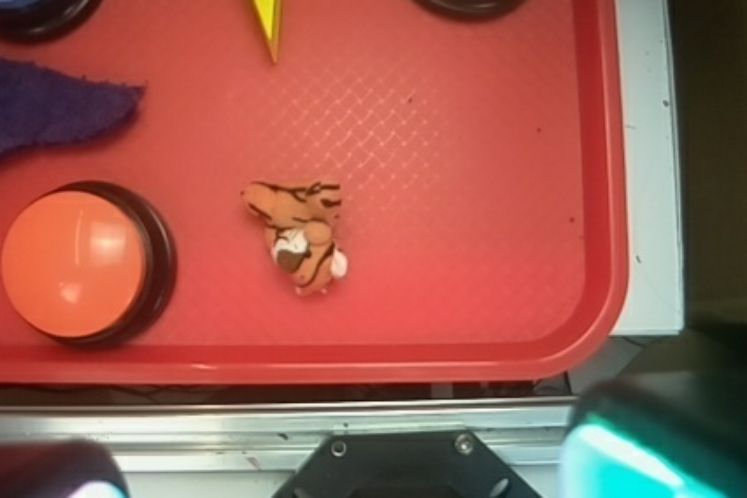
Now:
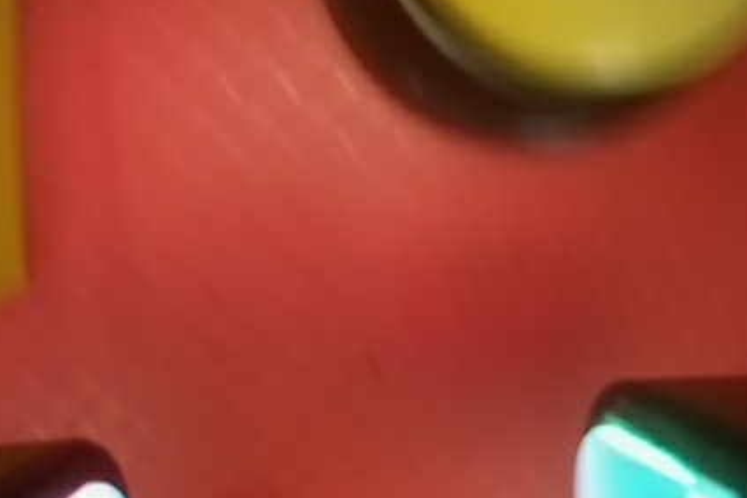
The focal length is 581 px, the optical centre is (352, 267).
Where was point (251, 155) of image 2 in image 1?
[336, 29]
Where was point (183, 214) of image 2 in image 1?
[312, 50]
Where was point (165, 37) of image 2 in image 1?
out of view
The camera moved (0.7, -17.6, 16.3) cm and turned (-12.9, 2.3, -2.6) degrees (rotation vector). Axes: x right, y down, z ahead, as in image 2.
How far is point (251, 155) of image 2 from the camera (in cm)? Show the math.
In image 1: (336, 29)
Lens distortion: small
With the camera's turn undone = (336, 29) rotated by (12.9, -2.3, 2.6) degrees = (324, -144)
Parallax in y = -144 − 155 = -299 px
Pixels from centre = -144 − 267 = -411 px
Depth = (focal length × move down − pixels from centre × move ahead) / parallax = (581 × (-17.6) − (-411) × 16.3) / (-299) = (-10225.6 − (-6699.3)) / (-299) = -3526.3 / (-299) = 11.8 cm
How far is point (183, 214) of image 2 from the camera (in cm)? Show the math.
In image 1: (312, 50)
Lens distortion: small
With the camera's turn undone = (312, 50) rotated by (12.9, -2.3, 2.6) degrees = (296, -119)
Parallax in y = -119 − 214 = -333 px
Pixels from centre = -119 − 267 = -386 px
Depth = (focal length × move down − pixels from centre × move ahead) / parallax = (581 × (-17.6) − (-386) × 16.3) / (-333) = (-10225.6 − (-6291.8)) / (-333) = -3933.8 / (-333) = 11.8 cm
